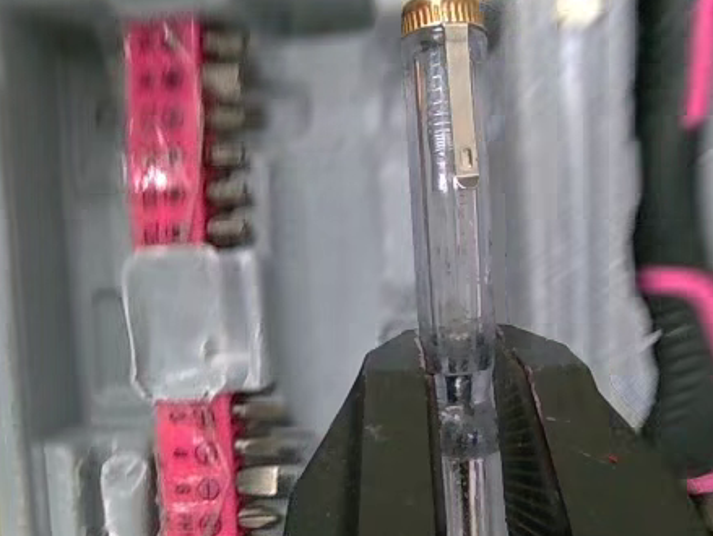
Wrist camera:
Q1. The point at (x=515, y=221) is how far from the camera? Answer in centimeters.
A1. 11.9 centimetres.

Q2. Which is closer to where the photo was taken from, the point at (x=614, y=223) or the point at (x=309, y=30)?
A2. The point at (x=614, y=223).

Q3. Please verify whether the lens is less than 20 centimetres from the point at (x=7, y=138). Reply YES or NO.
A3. YES.

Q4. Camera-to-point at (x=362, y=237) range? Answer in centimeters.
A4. 13.4 centimetres.

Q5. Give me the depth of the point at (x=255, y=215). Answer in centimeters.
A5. 13.9 centimetres.

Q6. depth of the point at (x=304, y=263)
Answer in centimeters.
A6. 13.7 centimetres.

